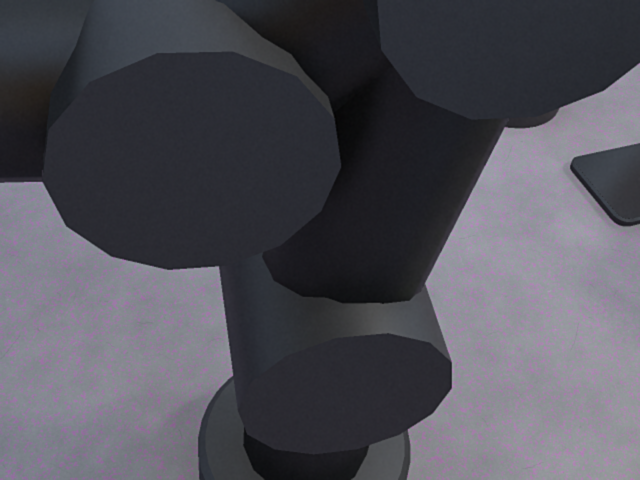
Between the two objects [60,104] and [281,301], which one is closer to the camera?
[60,104]

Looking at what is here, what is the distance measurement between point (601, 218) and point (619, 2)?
449 millimetres

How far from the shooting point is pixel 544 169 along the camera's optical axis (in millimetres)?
670

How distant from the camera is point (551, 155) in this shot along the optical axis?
0.68 metres

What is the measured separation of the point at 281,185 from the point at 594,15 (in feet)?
0.33

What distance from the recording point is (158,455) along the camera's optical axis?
0.47 m

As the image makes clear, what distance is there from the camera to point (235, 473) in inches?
16.97

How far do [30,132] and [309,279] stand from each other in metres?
0.12

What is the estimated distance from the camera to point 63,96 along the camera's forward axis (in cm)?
22.8

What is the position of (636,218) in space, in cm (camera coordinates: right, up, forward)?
(23.9, 1.6, 62.9)

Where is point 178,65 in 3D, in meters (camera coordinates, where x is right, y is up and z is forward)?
(-0.037, 0.046, 0.219)

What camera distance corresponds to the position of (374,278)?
303 mm

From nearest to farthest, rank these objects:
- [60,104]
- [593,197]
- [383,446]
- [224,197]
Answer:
[60,104]
[224,197]
[383,446]
[593,197]

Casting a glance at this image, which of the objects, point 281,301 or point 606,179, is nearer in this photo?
point 281,301

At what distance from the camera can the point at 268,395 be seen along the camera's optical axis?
0.32 m

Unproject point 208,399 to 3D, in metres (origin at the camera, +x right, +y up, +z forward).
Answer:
(-0.067, -0.095, 0.499)

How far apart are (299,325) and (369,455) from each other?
0.16m

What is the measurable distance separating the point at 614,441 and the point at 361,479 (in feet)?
0.56

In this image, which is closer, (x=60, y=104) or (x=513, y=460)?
(x=60, y=104)

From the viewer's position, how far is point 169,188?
250 millimetres

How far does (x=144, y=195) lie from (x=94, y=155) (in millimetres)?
21

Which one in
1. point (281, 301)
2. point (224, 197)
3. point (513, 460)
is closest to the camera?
point (224, 197)

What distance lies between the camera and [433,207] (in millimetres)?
280
